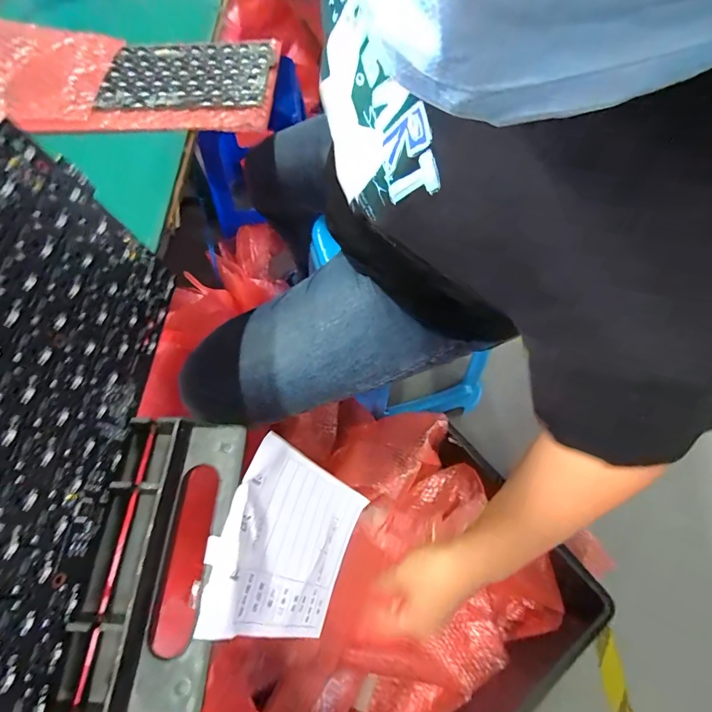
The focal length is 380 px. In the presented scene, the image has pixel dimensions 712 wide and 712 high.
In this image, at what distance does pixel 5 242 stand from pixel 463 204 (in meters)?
0.233

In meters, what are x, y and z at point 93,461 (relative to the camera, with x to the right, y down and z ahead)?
(-0.136, 0.055, 0.197)

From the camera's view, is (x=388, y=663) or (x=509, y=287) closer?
(x=509, y=287)

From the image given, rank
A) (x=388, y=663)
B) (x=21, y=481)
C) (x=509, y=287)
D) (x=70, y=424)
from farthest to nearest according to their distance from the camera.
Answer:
(x=388, y=663)
(x=509, y=287)
(x=70, y=424)
(x=21, y=481)

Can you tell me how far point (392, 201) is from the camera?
269mm

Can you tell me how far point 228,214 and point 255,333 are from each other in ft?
2.667

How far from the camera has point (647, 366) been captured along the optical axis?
0.214m

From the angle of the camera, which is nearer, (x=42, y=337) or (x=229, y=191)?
(x=42, y=337)

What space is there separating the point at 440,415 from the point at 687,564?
1112 mm

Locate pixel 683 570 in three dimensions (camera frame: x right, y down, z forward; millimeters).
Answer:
(1014, 664, 1177)

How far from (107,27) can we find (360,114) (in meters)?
0.514

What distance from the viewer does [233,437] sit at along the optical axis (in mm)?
224

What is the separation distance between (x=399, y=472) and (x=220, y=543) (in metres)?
0.514

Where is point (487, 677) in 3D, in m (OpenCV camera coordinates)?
(0.226, 0.552, 0.652)

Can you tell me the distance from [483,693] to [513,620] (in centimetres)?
16.2

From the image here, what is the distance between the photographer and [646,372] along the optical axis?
0.708ft

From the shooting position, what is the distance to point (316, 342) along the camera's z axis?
17.85 inches

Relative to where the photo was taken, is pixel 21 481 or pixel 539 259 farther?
pixel 539 259

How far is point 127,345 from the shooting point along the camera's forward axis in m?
0.223

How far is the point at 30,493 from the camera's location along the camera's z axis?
16.6 cm

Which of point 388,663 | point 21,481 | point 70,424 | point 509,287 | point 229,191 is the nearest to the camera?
point 21,481

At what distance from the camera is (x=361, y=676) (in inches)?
26.76

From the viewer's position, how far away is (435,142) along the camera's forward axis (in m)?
0.232
